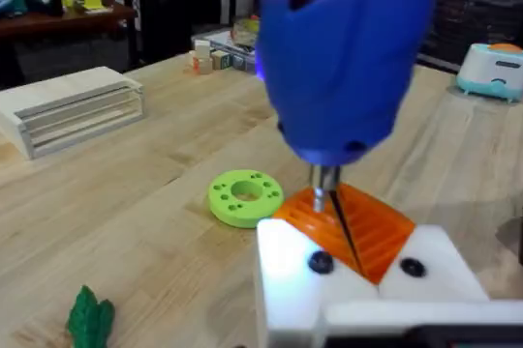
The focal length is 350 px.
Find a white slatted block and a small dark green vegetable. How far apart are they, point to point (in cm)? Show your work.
White slatted block: at (68, 104), depth: about 49.6 cm
Small dark green vegetable: at (90, 317), depth: about 27.1 cm
Offset in the image plane: about 24.7 cm
Depth offset = 49.6 - 27.1 = 22.5 cm
Straight-line distance = sqrt(offset in the image plane^2 + depth offset^2) = sqrt(24.7^2 + 22.5^2) = 33.4 cm
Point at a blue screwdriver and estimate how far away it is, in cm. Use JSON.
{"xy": [339, 78], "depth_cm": 8.4}
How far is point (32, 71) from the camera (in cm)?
269.4
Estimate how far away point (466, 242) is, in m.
0.399
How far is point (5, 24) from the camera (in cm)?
119.2
